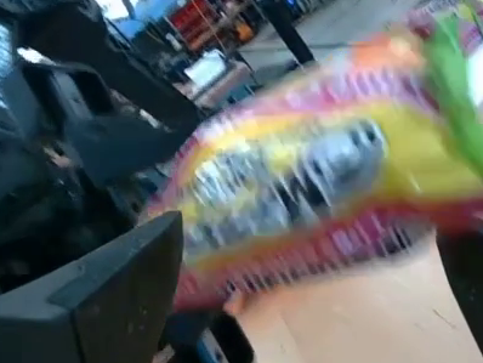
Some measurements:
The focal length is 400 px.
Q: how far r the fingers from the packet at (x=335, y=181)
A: Around 0.020 m.
